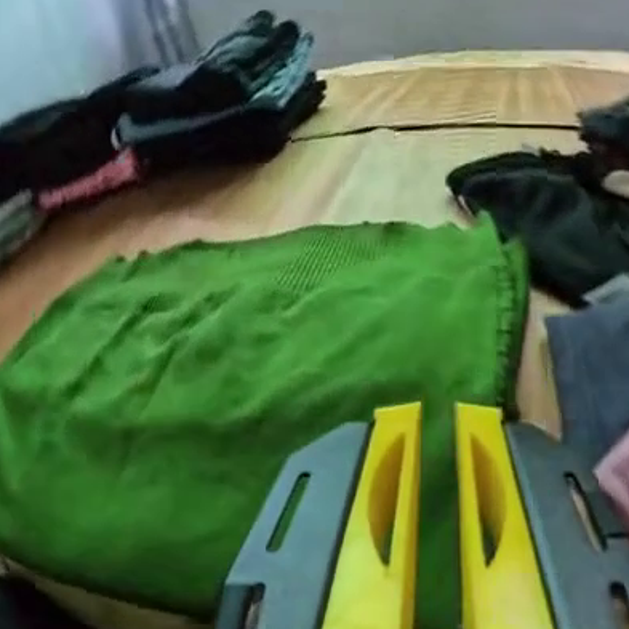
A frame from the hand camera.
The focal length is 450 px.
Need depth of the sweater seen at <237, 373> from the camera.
13.3 inches
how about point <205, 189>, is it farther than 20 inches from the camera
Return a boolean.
true
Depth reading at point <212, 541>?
10.0 inches
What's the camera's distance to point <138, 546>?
10.5 inches
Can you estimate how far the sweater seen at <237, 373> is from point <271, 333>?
1.7 inches
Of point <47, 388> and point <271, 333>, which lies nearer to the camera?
point <271, 333>
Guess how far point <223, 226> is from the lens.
25.7 inches
